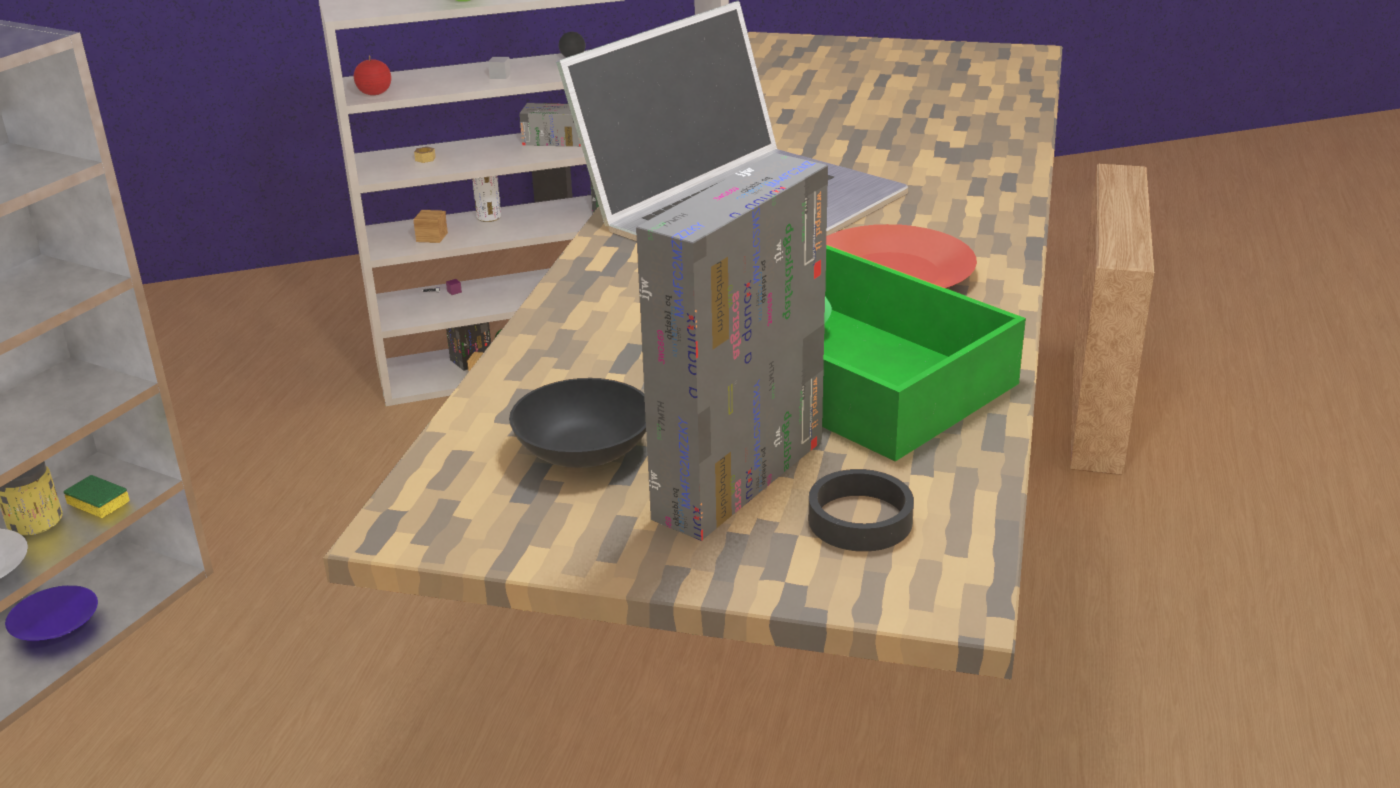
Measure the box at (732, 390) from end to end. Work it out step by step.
True size ≈ 29.5 cm
Endpoints: (732, 175), (732, 514)
Apparent size = 514 − 175 = 339 px
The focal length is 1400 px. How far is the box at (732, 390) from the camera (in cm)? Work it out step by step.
Depth = focal length × true size / apparent size = 1400 × 29.5 / 339 = 121.8 cm
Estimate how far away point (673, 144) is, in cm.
184.9
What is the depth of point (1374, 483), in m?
2.732
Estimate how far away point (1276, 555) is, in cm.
254.1
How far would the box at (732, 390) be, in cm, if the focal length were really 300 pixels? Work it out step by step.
Depth = focal length × true size / apparent size = 300 × 29.5 / 339 = 26.1 cm
